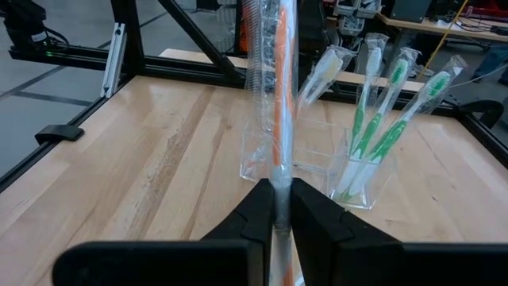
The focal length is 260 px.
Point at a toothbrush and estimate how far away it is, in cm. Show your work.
Location: (375, 59)
Edges: (351, 153), (377, 47)
Span in pixels = √((377 − 351)² + (153 − 47)²) = 109 px
Physical span ≈ 12.6 cm
Depth = focal length × physical span ÷ span in pixels = 260 × 12.6 ÷ 109 = 30.1 cm
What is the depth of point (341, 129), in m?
0.47
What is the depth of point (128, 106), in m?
0.46
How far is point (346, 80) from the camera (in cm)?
63.9
